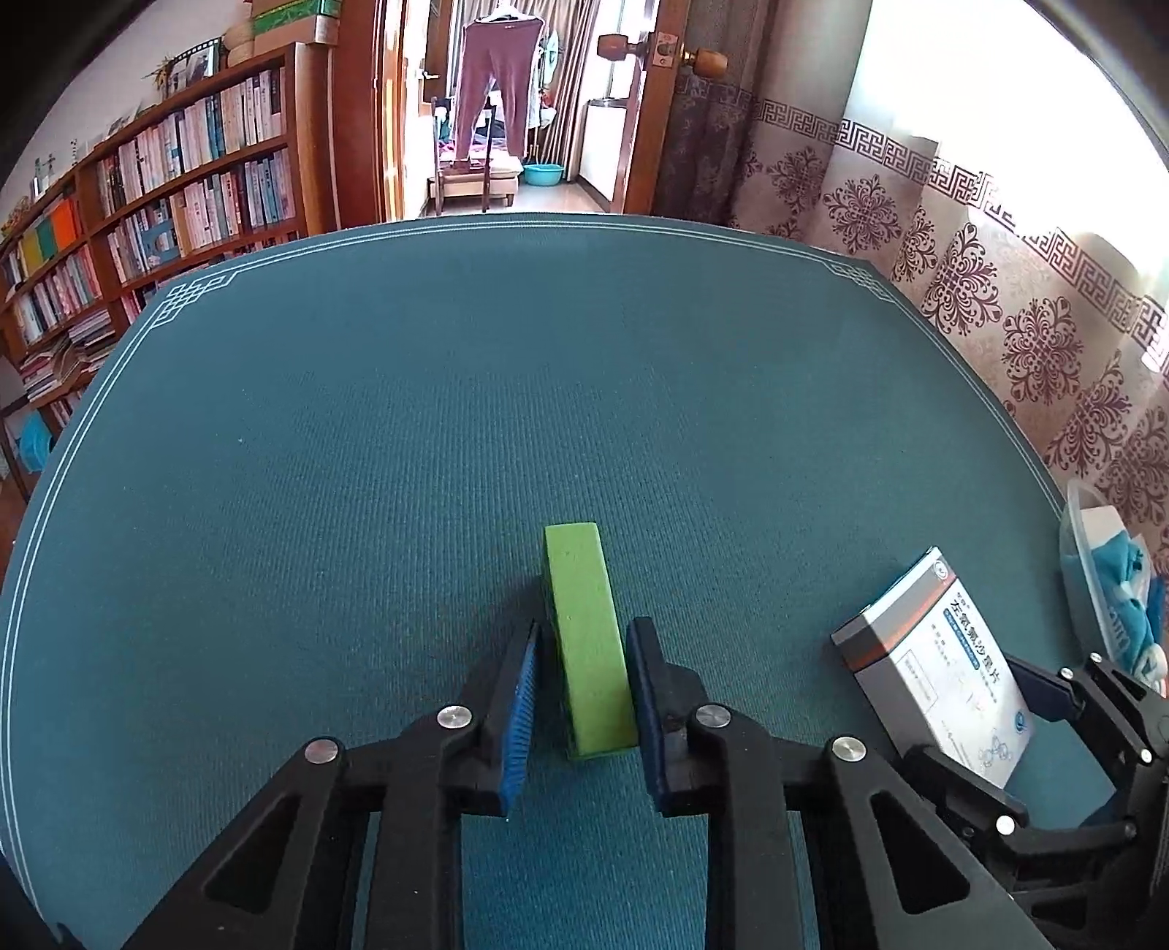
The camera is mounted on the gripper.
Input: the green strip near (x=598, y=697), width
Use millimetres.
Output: 15 mm
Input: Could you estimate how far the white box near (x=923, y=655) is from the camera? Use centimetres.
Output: 11.7 cm
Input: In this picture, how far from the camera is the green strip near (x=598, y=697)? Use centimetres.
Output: 9.6 cm
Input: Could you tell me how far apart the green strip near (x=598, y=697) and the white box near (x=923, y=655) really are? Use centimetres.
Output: 11.4 cm
